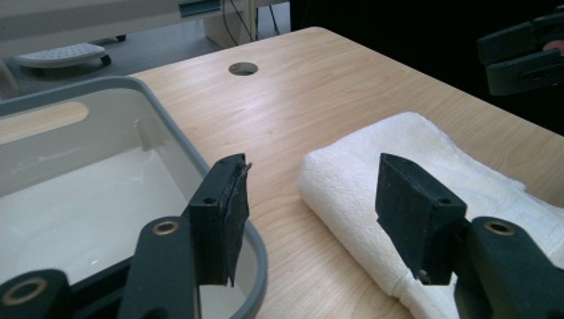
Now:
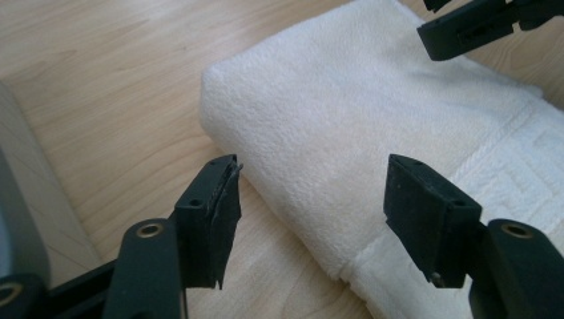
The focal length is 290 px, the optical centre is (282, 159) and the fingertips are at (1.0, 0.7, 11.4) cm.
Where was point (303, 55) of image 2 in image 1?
[368, 151]
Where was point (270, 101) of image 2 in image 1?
[351, 179]
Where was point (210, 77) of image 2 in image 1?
[310, 160]
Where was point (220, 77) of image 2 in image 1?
[316, 161]
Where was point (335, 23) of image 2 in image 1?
[385, 130]
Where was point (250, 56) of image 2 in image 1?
[335, 149]
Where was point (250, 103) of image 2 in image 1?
[338, 179]
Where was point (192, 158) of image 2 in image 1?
[283, 210]
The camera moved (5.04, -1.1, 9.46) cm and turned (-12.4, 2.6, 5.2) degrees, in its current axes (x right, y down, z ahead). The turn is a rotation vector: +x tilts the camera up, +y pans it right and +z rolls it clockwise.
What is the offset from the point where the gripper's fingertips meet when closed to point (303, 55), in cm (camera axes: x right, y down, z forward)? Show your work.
Match in image 1: (368, 151)
Lens distortion: small
Corrected for the turn = (368, 151) rotated by (12.4, -2.6, -5.2) degrees = (352, 80)
Shift in x = 352 - 303 = 49 px
Pixels from centre = 352 - 282 = 70 px
Depth = (focal length * move right - pixels from centre * move ahead) / shift = (290 * 5.04 - 70 * 9.46) / 49 = (1461.6 - 662.2) / 49 = 799.4 / 49 = 16.3 cm
Right of the camera = (x - centre x) * depth / focal length = (303 - 282) * 16.3 / 290 = 1.2 cm
Down from the camera = (y - centre y) * depth / focal length = (55 - 159) * 16.3 / 290 = -5.8 cm
Offset = (right, down, depth) - fingertips = (1.2, -5.8, 16.3) - (1.0, 0.7, 11.4) = (0.2, -6.5, 4.9) cm
Would the fingertips close on that exact spot? no
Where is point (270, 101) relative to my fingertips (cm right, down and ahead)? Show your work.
Match in image 1: (351, 179)
Lens distortion: small
Corrected for the turn = (351, 179) rotated by (12.4, -2.6, -5.2) degrees = (337, 110)
Shift in x = 337 - 270 = 67 px
Pixels from centre = 337 - 282 = 55 px
Depth = (focal length * move right - pixels from centre * move ahead) / shift = (290 * 5.04 - 55 * 9.46) / 67 = (1461.6 - 520.3) / 67 = 941.3 / 67 = 14.0 cm
Right of the camera = (x - centre x) * depth / focal length = (270 - 282) * 14.0 / 290 = -0.6 cm
Down from the camera = (y - centre y) * depth / focal length = (101 - 159) * 14.0 / 290 = -2.8 cm
Offset = (right, down, depth) - fingertips = (-0.6, -2.8, 14.0) - (1.0, 0.7, 11.4) = (-1.6, -3.5, 2.6) cm
Would the fingertips close on that exact spot? no
